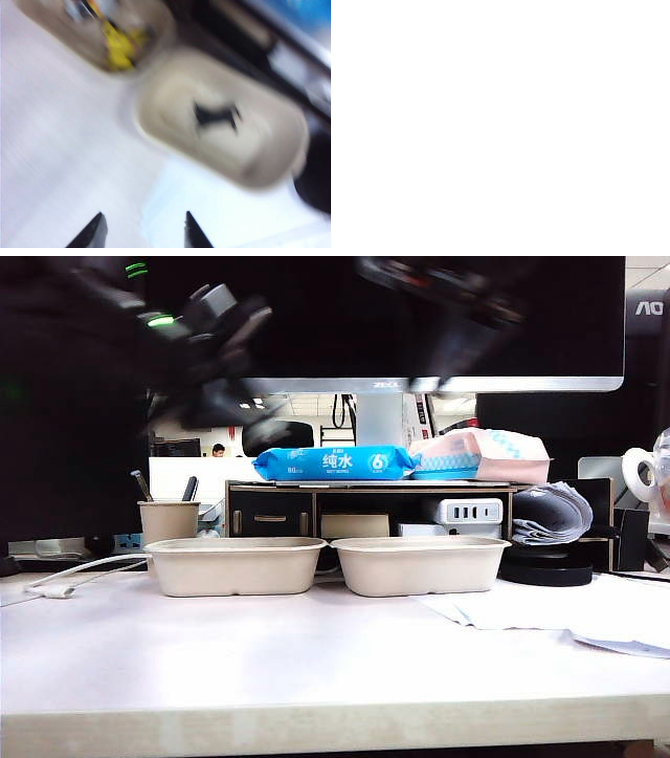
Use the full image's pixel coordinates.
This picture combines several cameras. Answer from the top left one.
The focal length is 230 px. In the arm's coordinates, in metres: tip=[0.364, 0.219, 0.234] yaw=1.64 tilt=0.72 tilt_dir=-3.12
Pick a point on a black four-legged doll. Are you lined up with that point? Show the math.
Black four-legged doll: at (214, 116)
Going straight down, the gripper lands at: (155, 180)
Error right in the image ~ 0.072 m
Error up in the image ~ 0.079 m
Image right, in the arm's axes = (cos(yaw), sin(yaw)) = (cos(1.64), sin(1.64)) = (-0.069, 0.998)
Image up, in the arm's axes = (-sin(yaw), cos(yaw)) = (-0.998, -0.069)
Move = error right * image right + error up * image up = 0.072 * (-0.069, 0.998) + 0.079 * (-0.998, -0.069) = (-0.084, 0.066) m
New position = tip + move = (0.364, 0.219) + (-0.084, 0.066) = (0.280, 0.285) m
Length of the move = sqrt((-0.084)**2 + 0.066**2) = 0.107 m
Lined up (within 0.02 m)? 0.107 >= 0.02, so no
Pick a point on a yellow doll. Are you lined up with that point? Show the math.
Yellow doll: at (120, 49)
Going straight down, the gripper lands at: (155, 180)
Error right in the image ~ -0.046 m
Error up in the image ~ 0.155 m
Image right, in the arm's axes = (cos(yaw), sin(yaw)) = (cos(1.64), sin(1.64)) = (-0.069, 0.998)
Image up, in the arm's axes = (-sin(yaw), cos(yaw)) = (-0.998, -0.069)
Move = error right * image right + error up * image up = -0.046 * (-0.069, 0.998) + 0.155 * (-0.998, -0.069) = (-0.152, -0.057) m
New position = tip + move = (0.364, 0.219) + (-0.152, -0.057) = (0.212, 0.162) m
Length of the move = sqrt((-0.152)**2 + (-0.057)**2) = 0.162 m
Lined up (within 0.02 m)? 0.162 >= 0.02, so no
